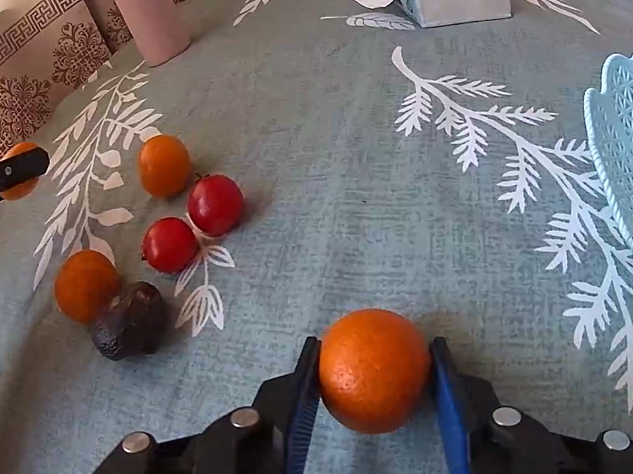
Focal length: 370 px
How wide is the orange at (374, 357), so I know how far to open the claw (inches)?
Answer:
1.2 in
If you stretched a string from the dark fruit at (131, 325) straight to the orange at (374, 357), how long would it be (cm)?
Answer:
10.7 cm
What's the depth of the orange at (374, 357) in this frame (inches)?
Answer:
3.8 in
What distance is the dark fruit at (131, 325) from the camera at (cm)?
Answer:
13.0 cm
